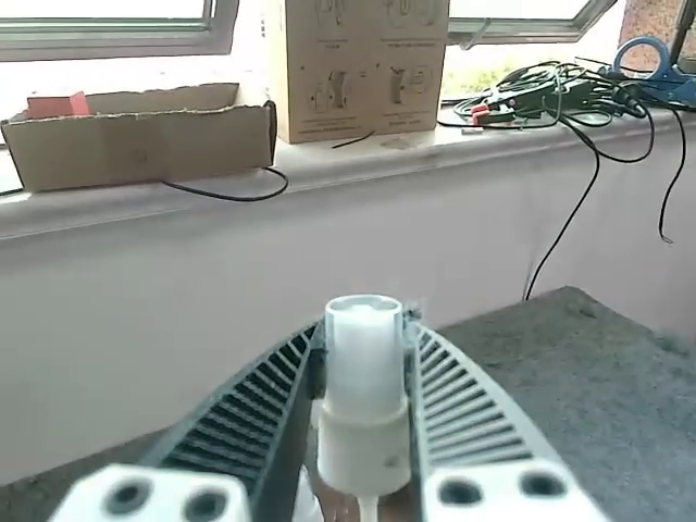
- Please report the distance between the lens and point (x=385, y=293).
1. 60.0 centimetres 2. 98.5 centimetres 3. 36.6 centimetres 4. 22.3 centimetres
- 1.
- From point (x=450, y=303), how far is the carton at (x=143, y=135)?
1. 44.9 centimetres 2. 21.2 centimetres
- 1.
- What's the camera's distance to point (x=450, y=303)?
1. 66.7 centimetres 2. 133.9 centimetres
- 1.
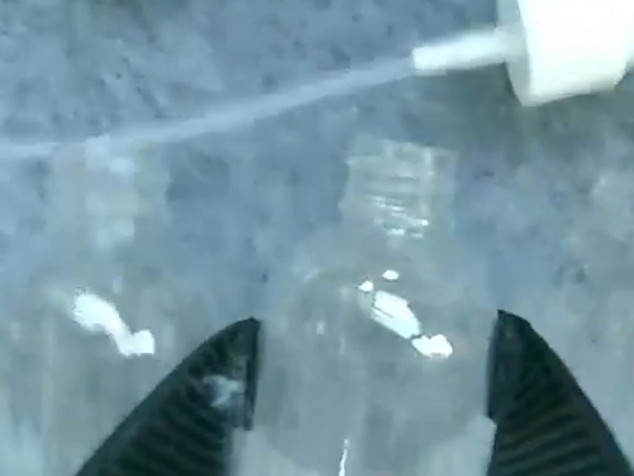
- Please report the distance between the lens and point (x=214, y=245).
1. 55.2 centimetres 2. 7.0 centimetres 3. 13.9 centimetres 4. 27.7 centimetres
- 3.
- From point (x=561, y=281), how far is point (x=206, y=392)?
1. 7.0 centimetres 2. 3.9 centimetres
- 1.
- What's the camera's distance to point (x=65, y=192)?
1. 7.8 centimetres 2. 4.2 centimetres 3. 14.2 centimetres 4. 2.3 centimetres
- 3.
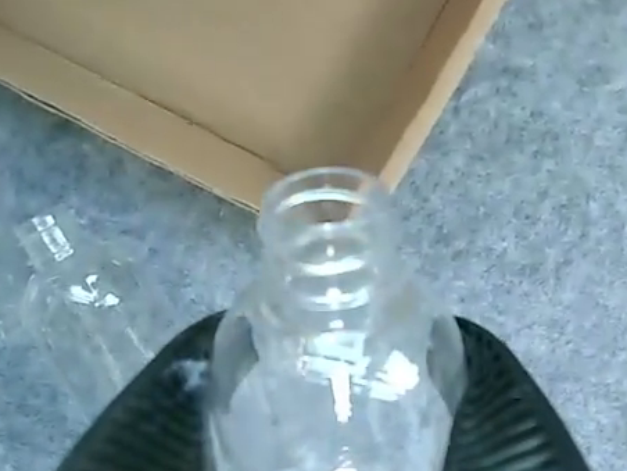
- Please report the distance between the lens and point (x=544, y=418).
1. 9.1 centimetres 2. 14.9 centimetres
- 1.
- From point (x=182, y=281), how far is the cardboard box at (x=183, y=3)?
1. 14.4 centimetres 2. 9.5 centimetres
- 2.
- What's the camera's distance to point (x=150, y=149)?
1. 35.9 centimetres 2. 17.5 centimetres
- 2.
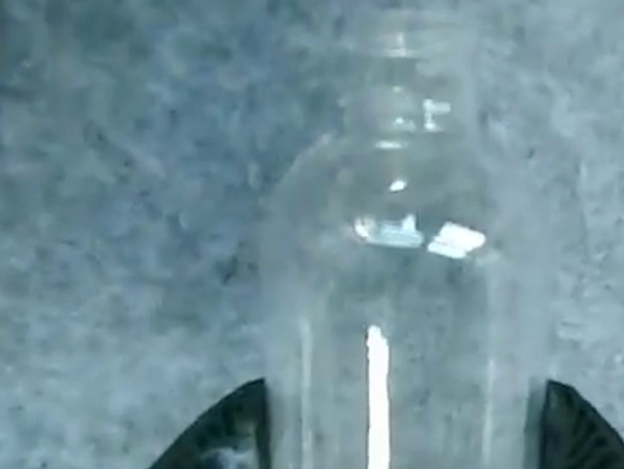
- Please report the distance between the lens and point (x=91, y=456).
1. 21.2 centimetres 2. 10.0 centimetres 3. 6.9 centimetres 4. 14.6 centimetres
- 4.
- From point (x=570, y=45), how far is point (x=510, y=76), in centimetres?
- 1.0 centimetres.
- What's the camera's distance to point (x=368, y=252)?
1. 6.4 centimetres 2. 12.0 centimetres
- 2.
